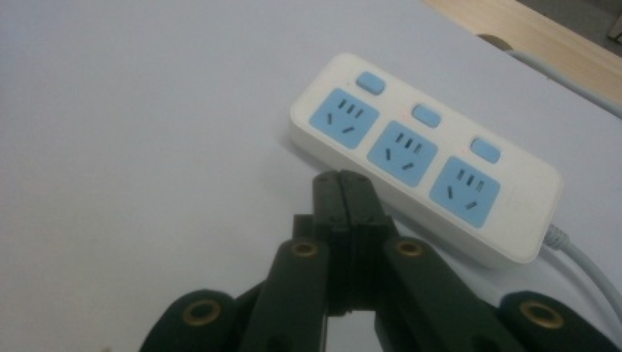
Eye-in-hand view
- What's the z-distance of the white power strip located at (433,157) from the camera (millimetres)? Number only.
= 194
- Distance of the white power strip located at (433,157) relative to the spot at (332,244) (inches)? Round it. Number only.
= 5
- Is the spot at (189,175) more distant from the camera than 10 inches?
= Nope
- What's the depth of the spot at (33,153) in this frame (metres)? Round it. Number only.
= 0.21
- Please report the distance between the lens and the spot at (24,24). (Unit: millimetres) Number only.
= 251
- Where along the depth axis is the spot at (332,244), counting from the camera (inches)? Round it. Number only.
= 3
